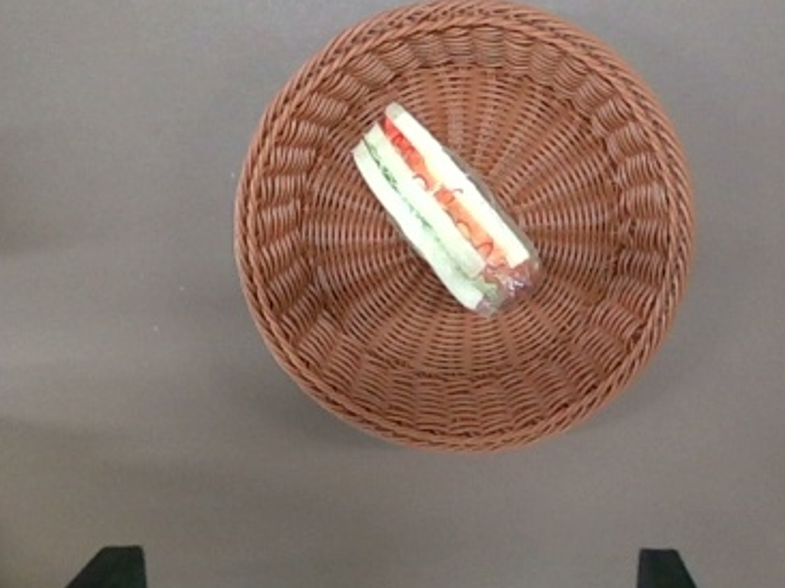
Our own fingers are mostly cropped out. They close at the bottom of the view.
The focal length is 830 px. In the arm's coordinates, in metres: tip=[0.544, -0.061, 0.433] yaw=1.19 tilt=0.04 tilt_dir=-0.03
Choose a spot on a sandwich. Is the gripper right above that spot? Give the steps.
Sandwich: pixel (447, 207)
Spot straight below the gripper: (430, 243)
Gap right in the picture ≈ 0.012 m
Gap up in the picture ≈ 0.036 m
Picture right, in the arm's axes = (cos(yaw), sin(yaw)) = (cos(1.19), sin(1.19)) = (0.372, 0.928)
Picture up, in the arm's axes = (-sin(yaw), cos(yaw)) = (-0.928, 0.372)
Move = gap right * picture right + gap up * picture up = 0.012 * (0.372, 0.928) + 0.036 * (-0.928, 0.372) = (-0.029, 0.025) m
New position = tip + move = (0.544, -0.061) + (-0.029, 0.025) = (0.515, -0.036) m
Distance to move = sqrt((-0.029)^2 + 0.025^2) = 0.038 m
Lined up (within 0.02 m)? 0.038 >= 0.02, so no
